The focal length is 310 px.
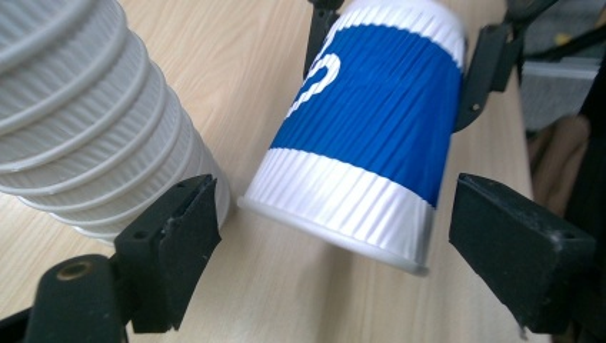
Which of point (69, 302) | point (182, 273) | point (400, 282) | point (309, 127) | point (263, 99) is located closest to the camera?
point (69, 302)

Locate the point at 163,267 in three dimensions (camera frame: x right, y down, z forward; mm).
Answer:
(-30, 21, 66)

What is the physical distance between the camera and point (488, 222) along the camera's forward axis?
7.1 centimetres

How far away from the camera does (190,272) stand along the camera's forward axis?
0.080 m

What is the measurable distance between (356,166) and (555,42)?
1.499 m

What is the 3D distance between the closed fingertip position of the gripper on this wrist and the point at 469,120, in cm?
5.8

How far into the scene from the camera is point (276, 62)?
0.911 feet

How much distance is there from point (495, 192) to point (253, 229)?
0.483 ft

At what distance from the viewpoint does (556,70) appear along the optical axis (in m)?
1.101

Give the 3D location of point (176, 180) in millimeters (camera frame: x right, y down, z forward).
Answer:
(-60, 4, 146)

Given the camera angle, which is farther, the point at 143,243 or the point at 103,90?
the point at 103,90

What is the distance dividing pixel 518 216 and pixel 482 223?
1.1 centimetres

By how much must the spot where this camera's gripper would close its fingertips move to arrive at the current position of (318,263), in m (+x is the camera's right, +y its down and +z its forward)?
(-0.001, 0.046, 0.065)

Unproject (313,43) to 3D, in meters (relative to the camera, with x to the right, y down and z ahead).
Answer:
(0.005, -0.058, 0.141)

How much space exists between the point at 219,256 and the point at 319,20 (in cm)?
14.1

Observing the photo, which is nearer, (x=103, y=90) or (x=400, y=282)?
(x=103, y=90)

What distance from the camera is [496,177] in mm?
196

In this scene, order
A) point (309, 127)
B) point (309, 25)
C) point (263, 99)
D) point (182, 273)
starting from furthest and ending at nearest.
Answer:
point (309, 25) > point (263, 99) > point (309, 127) > point (182, 273)

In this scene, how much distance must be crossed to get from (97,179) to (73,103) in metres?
0.032

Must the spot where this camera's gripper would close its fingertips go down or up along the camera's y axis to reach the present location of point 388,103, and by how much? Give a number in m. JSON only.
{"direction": "up", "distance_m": 0.029}

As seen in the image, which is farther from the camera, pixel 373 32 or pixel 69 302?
pixel 373 32

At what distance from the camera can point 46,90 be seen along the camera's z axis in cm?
8.8

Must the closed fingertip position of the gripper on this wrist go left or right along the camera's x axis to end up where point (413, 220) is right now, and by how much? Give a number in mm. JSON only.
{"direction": "right", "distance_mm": 23}

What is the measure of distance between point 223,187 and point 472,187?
5.99 inches

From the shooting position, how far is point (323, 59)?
114 mm

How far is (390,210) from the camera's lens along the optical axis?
0.090m

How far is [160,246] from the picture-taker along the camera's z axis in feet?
0.214
